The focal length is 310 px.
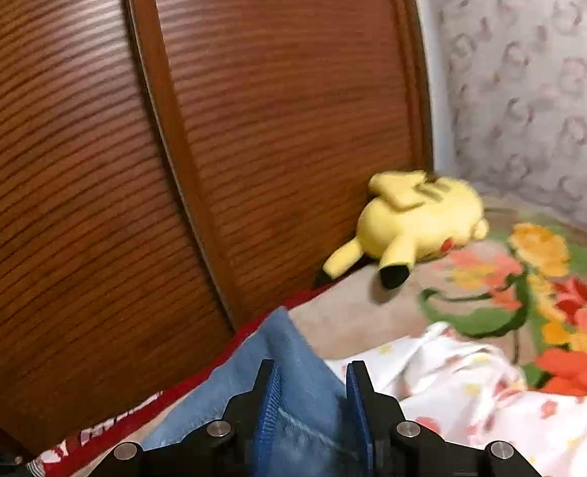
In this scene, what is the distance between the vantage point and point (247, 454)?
7.0cm

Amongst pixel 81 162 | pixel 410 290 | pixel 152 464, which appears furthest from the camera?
pixel 410 290

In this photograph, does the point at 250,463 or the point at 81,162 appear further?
the point at 81,162

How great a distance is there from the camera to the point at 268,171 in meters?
0.634

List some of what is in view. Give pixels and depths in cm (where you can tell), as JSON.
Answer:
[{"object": "jeans", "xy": [300, 391]}, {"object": "tan flowered blanket", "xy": [569, 299], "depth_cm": 53.3}, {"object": "wooden slatted wardrobe doors", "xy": [163, 147], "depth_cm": 52.0}]

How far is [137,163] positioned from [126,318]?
0.944ft

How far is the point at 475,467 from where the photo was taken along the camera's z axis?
5.9 centimetres

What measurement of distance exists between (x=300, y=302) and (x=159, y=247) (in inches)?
13.06

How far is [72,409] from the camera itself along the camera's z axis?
495mm

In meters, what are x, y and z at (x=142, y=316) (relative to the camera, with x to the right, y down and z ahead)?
(-0.297, 0.142, 0.571)

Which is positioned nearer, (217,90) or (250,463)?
(250,463)

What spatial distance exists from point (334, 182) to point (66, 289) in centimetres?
60.3

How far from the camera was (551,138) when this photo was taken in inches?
45.31

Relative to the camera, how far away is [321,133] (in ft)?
2.251

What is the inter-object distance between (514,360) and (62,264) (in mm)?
807

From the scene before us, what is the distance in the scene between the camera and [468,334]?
50.5cm

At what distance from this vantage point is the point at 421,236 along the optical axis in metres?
0.651

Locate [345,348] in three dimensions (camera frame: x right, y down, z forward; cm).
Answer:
(8.7, 18.1, 51.0)
